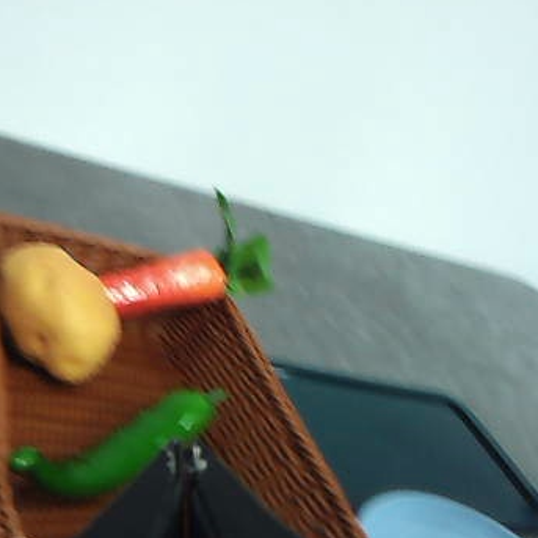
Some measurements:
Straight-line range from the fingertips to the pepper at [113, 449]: 25.6 cm.
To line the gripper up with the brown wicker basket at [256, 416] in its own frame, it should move 4.2 cm to the right and 13.8 cm down.
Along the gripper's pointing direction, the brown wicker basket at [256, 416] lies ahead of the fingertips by 28.5 cm.
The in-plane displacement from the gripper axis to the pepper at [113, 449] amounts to 3.9 cm to the left and 12.3 cm down.
